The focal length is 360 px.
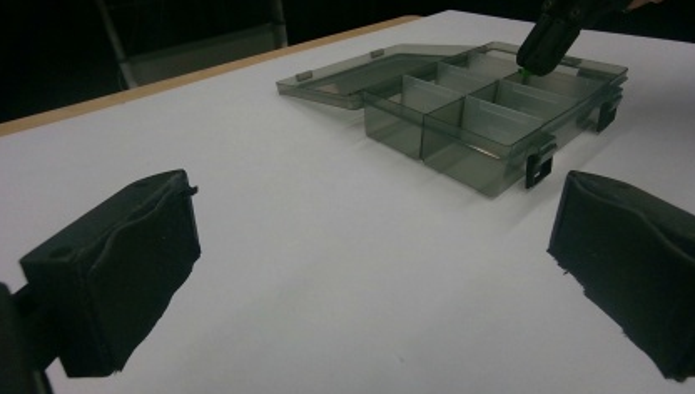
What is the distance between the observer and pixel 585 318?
0.171 meters

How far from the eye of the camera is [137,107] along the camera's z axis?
15.63 inches

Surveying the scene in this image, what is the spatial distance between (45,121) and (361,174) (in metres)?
0.351

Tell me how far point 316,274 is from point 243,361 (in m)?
0.057

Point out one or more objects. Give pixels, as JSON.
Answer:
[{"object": "box", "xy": [460, 122]}]

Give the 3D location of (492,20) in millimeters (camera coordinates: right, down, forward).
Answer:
(262, -319, 652)

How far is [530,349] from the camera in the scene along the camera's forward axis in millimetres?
159

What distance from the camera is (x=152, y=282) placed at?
0.070 m

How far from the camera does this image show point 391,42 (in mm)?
563

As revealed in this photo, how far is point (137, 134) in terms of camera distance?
0.342 metres

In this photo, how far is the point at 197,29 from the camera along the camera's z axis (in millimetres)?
1505

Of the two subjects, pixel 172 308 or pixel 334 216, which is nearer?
pixel 172 308

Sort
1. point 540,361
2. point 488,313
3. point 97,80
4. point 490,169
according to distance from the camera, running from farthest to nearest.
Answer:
point 97,80 > point 490,169 > point 488,313 > point 540,361

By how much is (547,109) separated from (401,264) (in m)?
0.182

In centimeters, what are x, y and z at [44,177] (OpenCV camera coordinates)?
(-24.0, -1.5, 28.5)

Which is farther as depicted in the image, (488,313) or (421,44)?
(421,44)

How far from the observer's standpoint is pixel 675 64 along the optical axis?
44.9 centimetres

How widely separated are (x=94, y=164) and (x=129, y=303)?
297 millimetres
